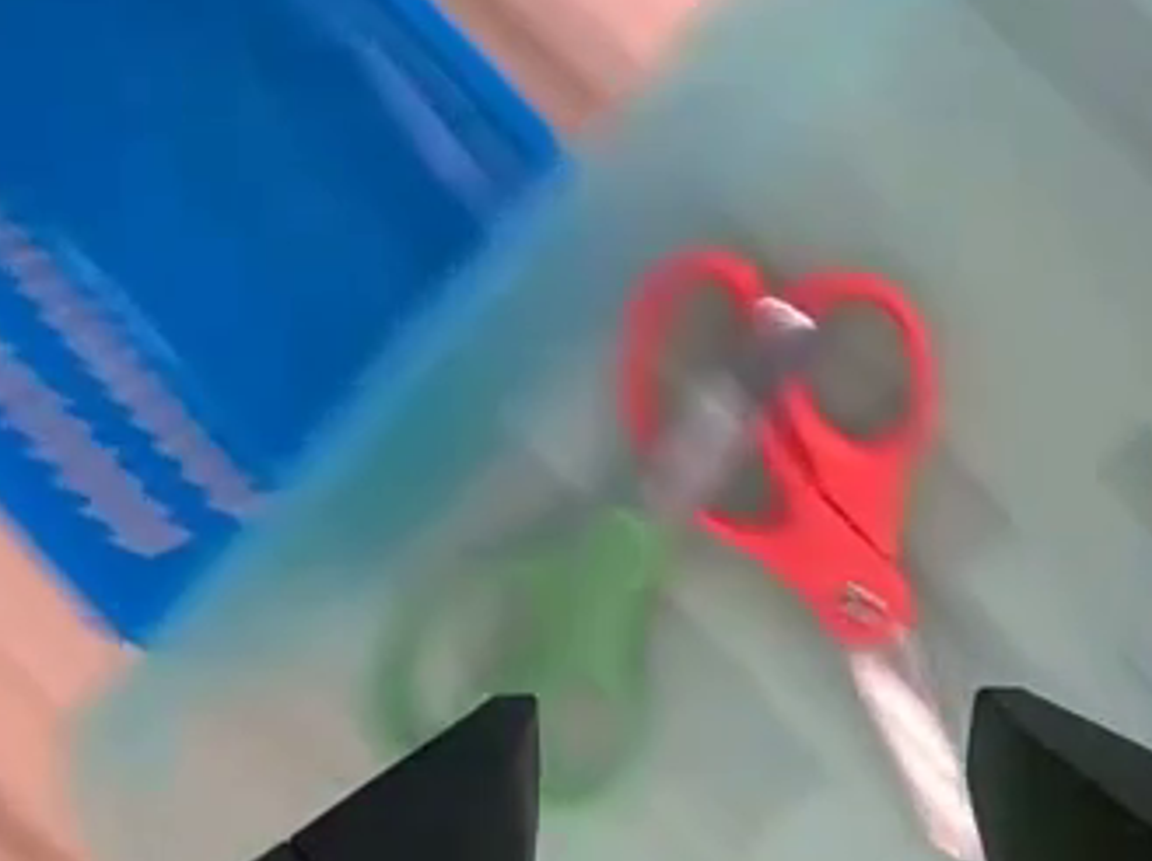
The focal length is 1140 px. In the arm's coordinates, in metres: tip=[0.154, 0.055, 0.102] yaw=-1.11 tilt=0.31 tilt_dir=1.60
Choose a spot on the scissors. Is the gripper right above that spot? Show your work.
Scissors: at (824, 544)
Going straight down, the gripper lands at: (897, 526)
Offset right in the image: about -0.013 m
Offset up in the image: about -0.004 m
Image right, in the arm's axes = (cos(yaw), sin(yaw)) = (cos(-1.11), sin(-1.11)) = (0.445, -0.896)
Image up, in the arm's axes = (-sin(yaw), cos(yaw)) = (0.896, 0.445)
Move = offset right * image right + offset up * image up = -0.013 * (0.445, -0.896) + (-0.004) * (0.896, 0.445) = (-0.009, 0.010) m
Target = tip + move = (0.154, 0.055) + (-0.009, 0.010) = (0.145, 0.065) m
Length of the move = sqrt((-0.009)^2 + 0.010^2) = 0.013 m
Lined up (within 0.02 m)? 0.013 < 0.02, so yes
